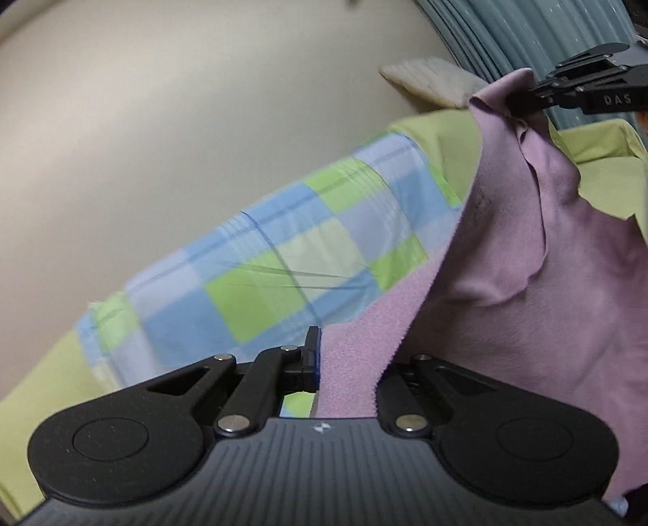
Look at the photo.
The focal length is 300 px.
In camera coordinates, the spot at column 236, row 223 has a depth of 68 cm.
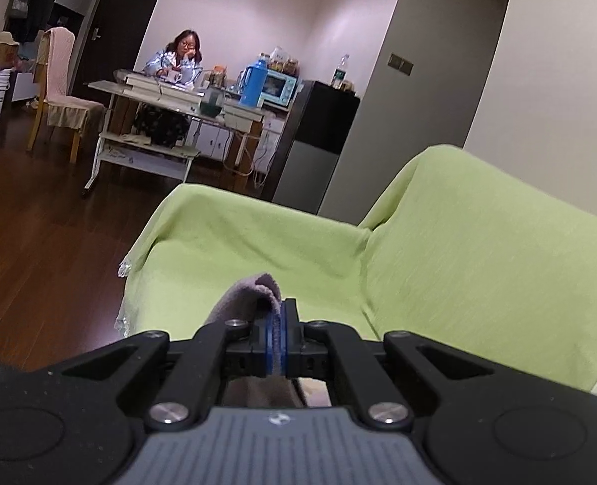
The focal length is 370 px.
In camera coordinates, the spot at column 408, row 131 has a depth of 232 cm.
